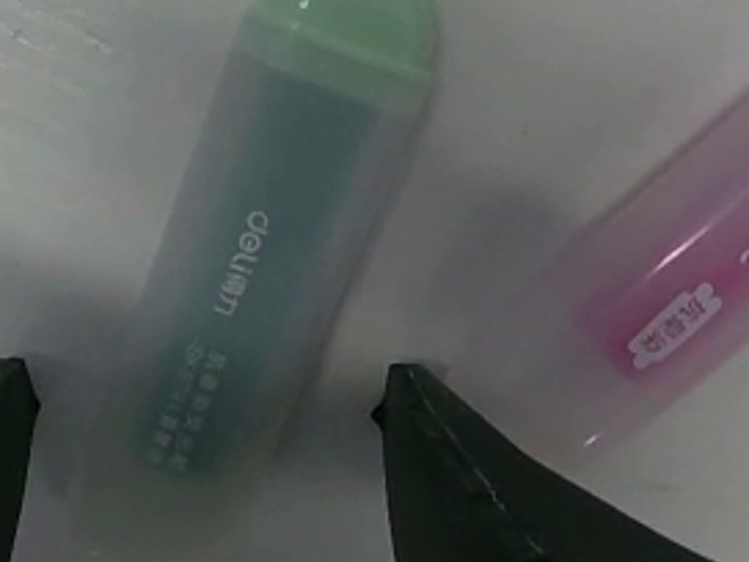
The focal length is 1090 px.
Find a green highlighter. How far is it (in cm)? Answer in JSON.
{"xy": [320, 95], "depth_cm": 13.5}
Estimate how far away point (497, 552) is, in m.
0.084
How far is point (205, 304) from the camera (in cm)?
14.3
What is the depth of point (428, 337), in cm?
14.6
